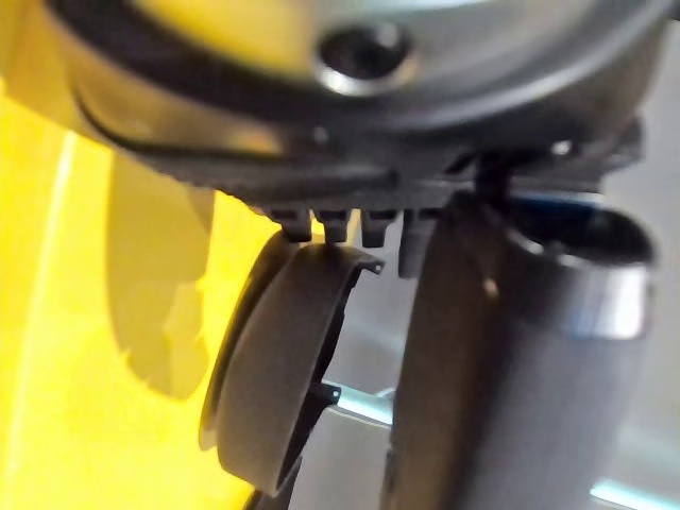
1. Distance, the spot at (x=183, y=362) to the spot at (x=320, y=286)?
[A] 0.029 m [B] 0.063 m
B
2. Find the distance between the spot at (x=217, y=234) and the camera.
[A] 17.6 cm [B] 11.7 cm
B
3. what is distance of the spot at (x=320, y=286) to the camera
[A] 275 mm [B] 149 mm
B
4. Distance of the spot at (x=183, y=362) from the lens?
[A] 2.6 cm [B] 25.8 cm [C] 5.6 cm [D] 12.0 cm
D
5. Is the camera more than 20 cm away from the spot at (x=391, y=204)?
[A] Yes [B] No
B
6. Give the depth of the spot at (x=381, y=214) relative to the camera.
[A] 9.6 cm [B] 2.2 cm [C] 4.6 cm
A
